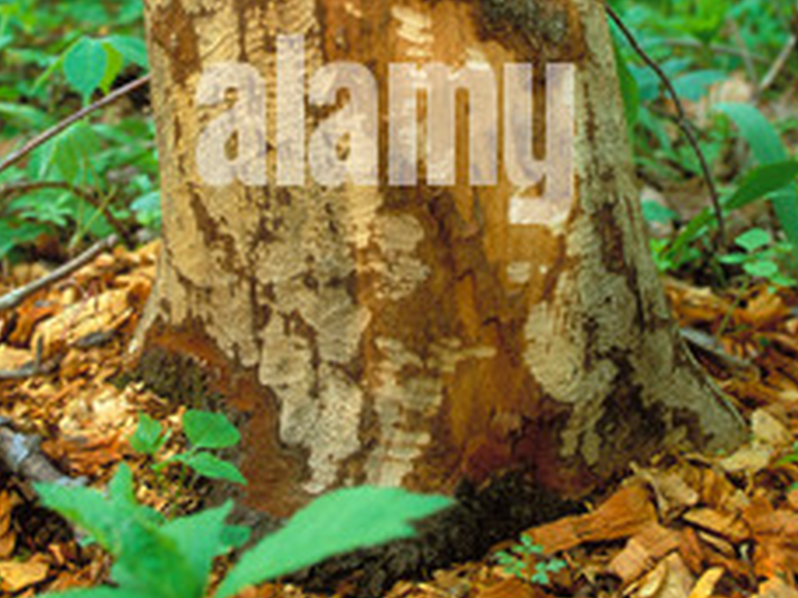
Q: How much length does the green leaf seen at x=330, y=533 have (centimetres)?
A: around 10.2 centimeters
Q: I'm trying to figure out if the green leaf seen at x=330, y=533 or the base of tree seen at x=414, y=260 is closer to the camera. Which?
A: the green leaf
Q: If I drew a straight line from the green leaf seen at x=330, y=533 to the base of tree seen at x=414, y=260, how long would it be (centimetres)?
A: around 29.9 centimeters
